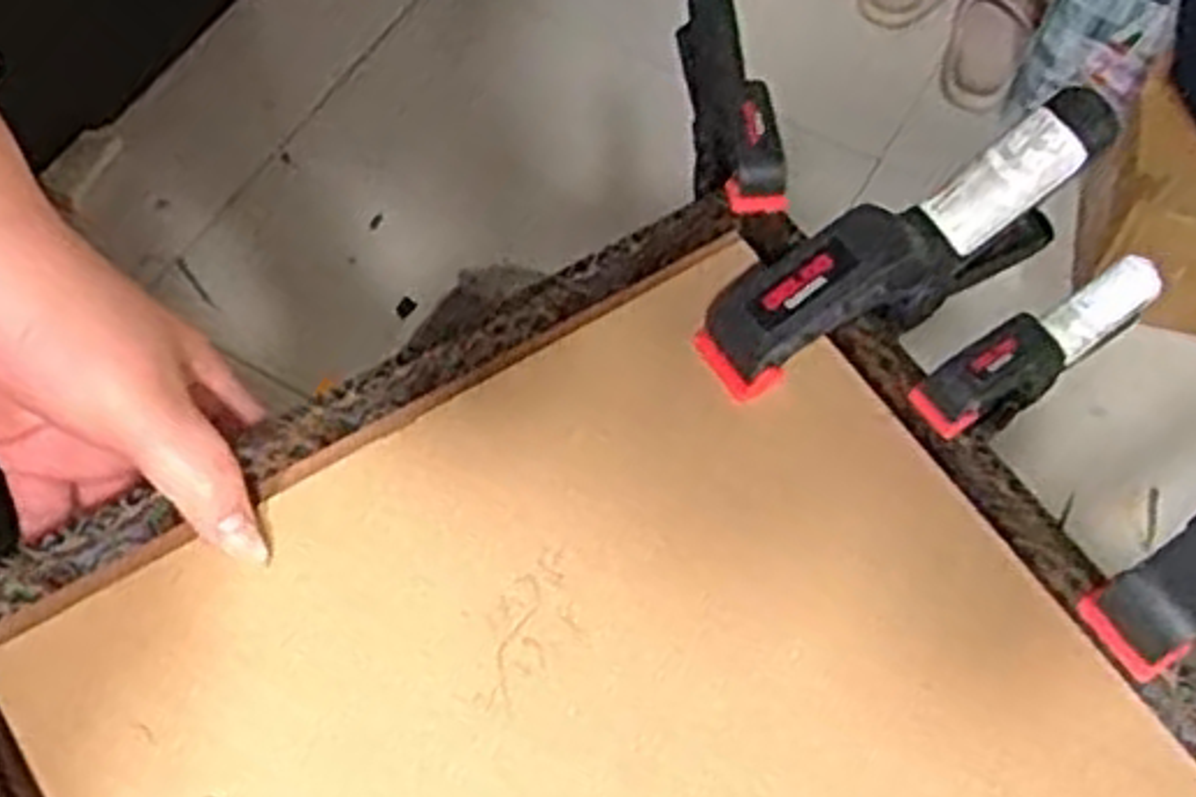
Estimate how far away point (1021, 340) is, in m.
0.46
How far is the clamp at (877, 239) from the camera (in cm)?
48.5
